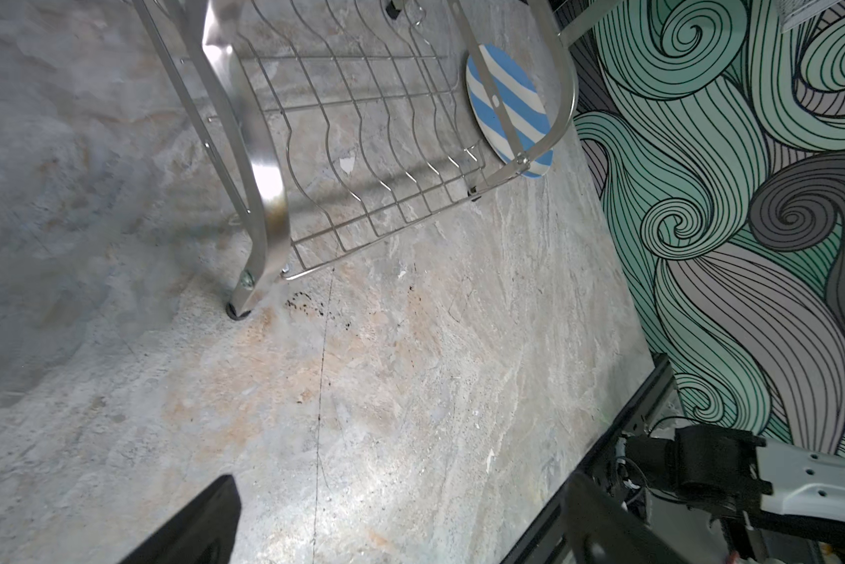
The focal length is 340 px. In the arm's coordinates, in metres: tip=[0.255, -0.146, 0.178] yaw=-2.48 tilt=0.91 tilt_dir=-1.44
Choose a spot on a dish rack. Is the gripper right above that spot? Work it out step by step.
Dish rack: at (323, 93)
Where the gripper would land: (259, 437)
Error right in the picture: about 0.025 m
Error up in the picture: about 0.288 m
Picture right, in the arm's axes = (cos(yaw), sin(yaw)) = (cos(-2.48), sin(-2.48)) = (-0.789, -0.614)
Picture up, in the arm's axes = (-sin(yaw), cos(yaw)) = (0.614, -0.789)
Move = error right * picture right + error up * picture up = 0.025 * (-0.789, -0.614) + 0.288 * (0.614, -0.789) = (0.157, -0.243) m
Goal = tip + move = (0.255, -0.146) + (0.157, -0.243) = (0.412, -0.389) m
Distance to move = sqrt(0.157^2 + (-0.243)^2) = 0.289 m
Lined up (within 0.02 m)? 0.289 >= 0.02, so no
